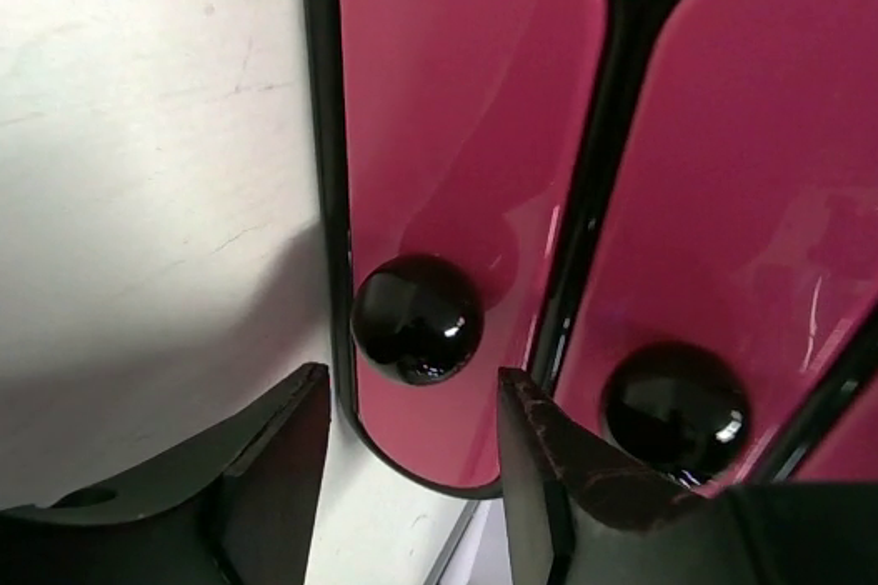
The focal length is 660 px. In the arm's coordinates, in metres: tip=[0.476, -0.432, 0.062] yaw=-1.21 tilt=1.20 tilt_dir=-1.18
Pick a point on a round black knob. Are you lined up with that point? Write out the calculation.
Round black knob: at (417, 310)
Where the gripper would land if it went straight down: (412, 378)
Offset right in the image ~ 0.010 m
Offset up in the image ~ 0.012 m
Image right, in the arm's axes = (cos(yaw), sin(yaw)) = (cos(-1.21), sin(-1.21)) = (0.353, -0.936)
Image up, in the arm's axes = (-sin(yaw), cos(yaw)) = (0.936, 0.353)
Move = offset right * image right + offset up * image up = 0.010 * (0.353, -0.936) + 0.012 * (0.936, 0.353) = (0.015, -0.005) m
New position = tip + move = (0.476, -0.432) + (0.015, -0.005) = (0.491, -0.437) m
Distance to move = sqrt(0.015**2 + (-0.005)**2) = 0.016 m
Lined up (within 0.02 m)? 0.016 < 0.02, so yes
